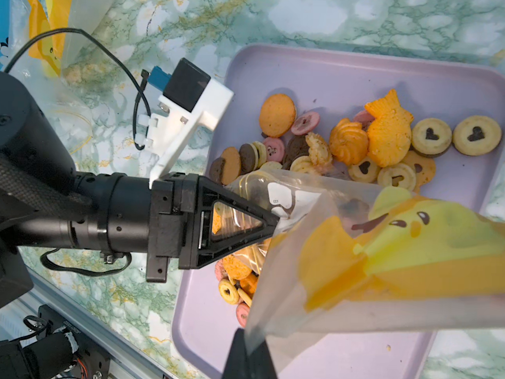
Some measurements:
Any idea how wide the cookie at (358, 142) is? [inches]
1.4
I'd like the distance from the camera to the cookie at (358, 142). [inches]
9.2
